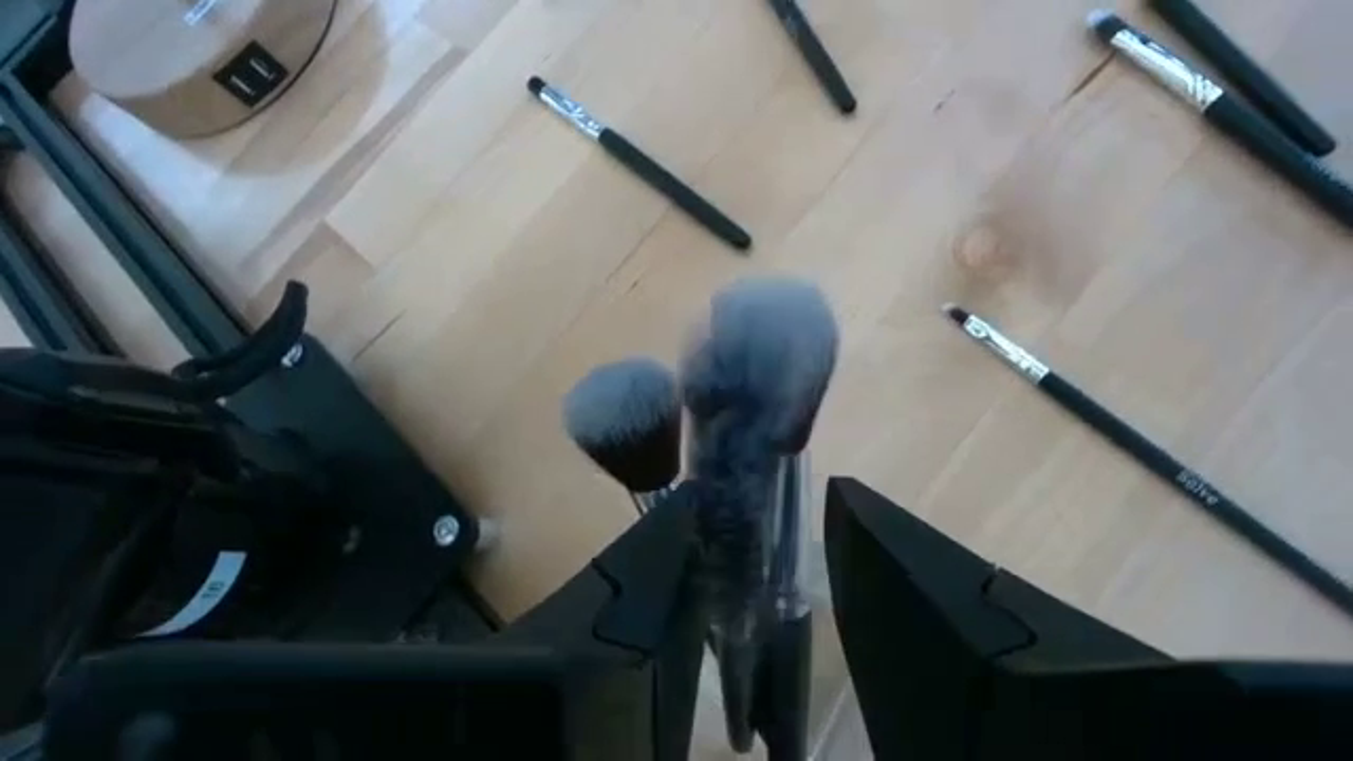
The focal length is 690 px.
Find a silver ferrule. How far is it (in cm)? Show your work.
Position in the image: (1007, 349)
Edges: (966, 319), (1044, 377)
Apparent span = √((1044 - 966)² + (377 - 319)²) = 97 px
True span ≈ 3.0 cm
Distance from the camera = focal length × true span / apparent span = 690 × 3.0 / 97 = 21.3 cm
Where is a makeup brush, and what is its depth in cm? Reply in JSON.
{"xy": [622, 404], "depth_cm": 12.7}
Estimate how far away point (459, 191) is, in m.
0.300
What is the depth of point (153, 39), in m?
0.334
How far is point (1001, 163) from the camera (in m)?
0.240
